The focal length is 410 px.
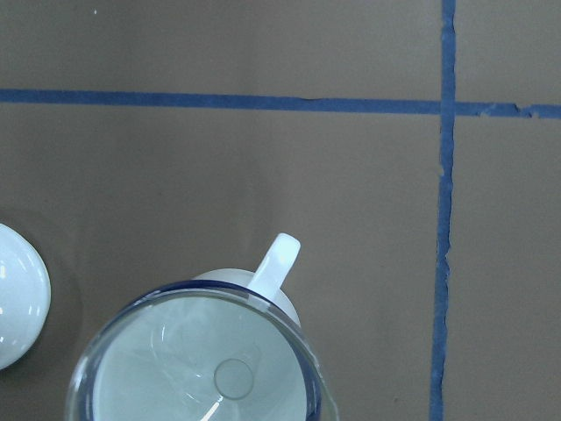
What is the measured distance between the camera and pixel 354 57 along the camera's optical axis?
0.282 m

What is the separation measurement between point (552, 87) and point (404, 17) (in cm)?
11.3

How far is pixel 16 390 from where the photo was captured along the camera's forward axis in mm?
286

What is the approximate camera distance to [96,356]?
184 millimetres

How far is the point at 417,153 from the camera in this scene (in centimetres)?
28.1

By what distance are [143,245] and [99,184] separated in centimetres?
5.3

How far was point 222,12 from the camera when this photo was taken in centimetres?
28.5

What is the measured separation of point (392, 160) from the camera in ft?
0.923

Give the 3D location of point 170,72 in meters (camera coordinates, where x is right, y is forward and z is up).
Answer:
(-0.077, 0.285, 0.098)

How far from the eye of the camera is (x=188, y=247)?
0.284 m

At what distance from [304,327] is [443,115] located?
0.175 meters

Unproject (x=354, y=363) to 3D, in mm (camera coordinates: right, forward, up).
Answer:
(51, 281, -105)

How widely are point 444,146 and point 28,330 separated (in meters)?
0.311

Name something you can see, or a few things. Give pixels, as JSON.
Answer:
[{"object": "funnel", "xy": [202, 360]}]

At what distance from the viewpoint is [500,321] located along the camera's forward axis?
28.0cm
